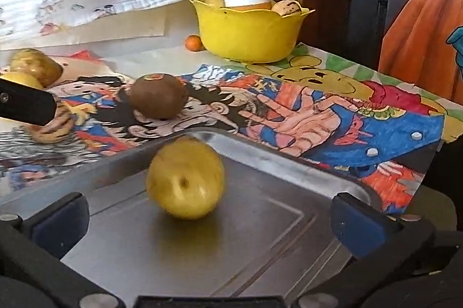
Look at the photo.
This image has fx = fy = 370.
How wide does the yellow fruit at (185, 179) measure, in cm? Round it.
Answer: around 5 cm
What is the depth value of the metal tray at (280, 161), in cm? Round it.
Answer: around 32 cm
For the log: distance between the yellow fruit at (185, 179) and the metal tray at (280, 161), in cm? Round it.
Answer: around 11 cm
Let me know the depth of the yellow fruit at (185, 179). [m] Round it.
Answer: around 0.24 m
